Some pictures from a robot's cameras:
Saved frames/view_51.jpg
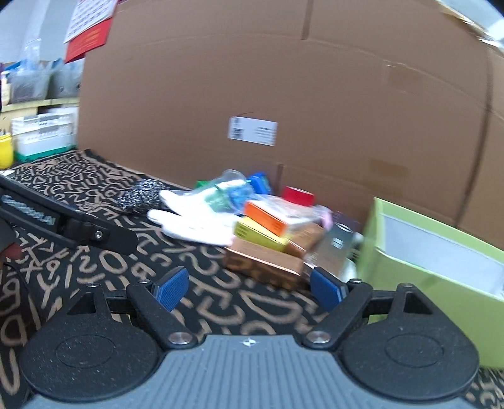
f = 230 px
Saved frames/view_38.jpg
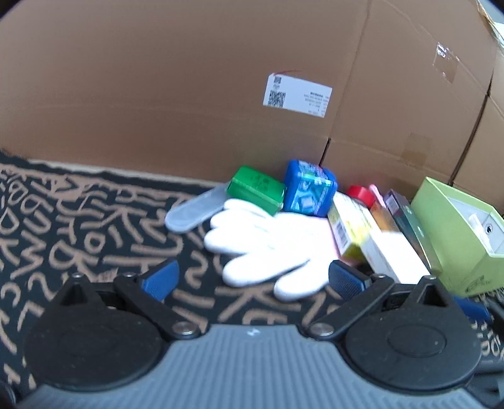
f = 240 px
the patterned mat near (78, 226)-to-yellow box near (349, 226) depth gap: 0.05 metres
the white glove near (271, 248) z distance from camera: 0.22 metres
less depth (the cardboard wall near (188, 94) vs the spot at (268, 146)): the cardboard wall near (188, 94)
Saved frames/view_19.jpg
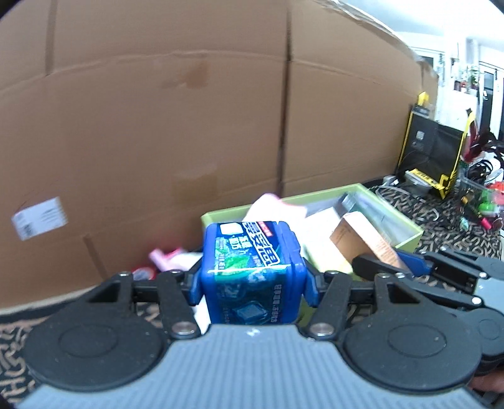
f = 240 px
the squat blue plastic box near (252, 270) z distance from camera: 0.11 metres
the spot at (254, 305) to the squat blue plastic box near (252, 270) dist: 0.02 metres
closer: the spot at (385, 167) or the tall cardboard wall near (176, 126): the tall cardboard wall near (176, 126)
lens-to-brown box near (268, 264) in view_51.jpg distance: 0.22 metres
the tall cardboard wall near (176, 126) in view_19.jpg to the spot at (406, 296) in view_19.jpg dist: 0.30 metres
